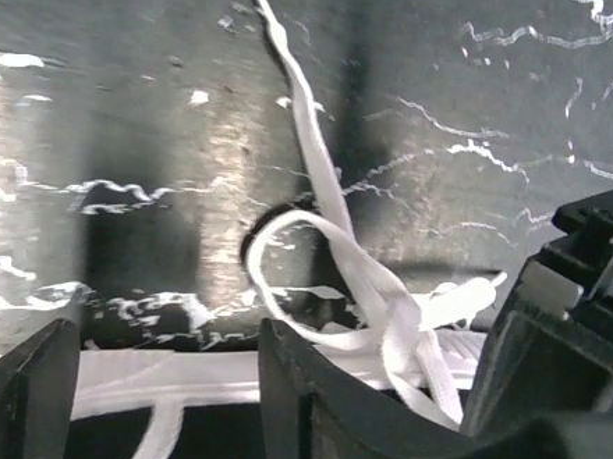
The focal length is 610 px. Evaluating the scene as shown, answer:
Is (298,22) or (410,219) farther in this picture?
(410,219)

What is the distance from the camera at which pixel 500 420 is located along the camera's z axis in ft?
0.479

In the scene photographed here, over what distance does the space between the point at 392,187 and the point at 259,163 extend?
49mm

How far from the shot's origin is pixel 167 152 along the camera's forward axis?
0.198 m

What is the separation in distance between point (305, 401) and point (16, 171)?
140mm

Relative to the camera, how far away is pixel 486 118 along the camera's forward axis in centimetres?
23.2

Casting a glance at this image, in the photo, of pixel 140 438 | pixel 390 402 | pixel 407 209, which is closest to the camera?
pixel 390 402

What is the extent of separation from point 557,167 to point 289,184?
10.2 cm

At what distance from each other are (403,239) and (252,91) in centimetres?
7.7

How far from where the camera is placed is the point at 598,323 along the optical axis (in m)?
0.108

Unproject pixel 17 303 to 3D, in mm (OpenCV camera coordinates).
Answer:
(-98, 25, 190)

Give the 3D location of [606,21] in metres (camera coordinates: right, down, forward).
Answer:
(0.104, -0.073, 0.239)

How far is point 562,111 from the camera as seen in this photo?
9.45 inches

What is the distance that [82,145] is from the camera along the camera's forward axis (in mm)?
189

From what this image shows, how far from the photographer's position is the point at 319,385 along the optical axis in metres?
0.097

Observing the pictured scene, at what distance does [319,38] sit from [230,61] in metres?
0.031

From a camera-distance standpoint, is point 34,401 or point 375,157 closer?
point 34,401

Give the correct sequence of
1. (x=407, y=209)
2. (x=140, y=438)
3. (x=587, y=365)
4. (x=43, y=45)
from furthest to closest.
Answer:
1. (x=407, y=209)
2. (x=43, y=45)
3. (x=140, y=438)
4. (x=587, y=365)

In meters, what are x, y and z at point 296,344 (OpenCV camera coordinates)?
(-0.002, 0.023, 0.120)

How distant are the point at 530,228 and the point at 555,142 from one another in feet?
0.106

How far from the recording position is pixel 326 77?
21.1cm

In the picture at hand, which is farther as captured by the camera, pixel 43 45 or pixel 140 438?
pixel 43 45

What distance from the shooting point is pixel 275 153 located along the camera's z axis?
210 mm
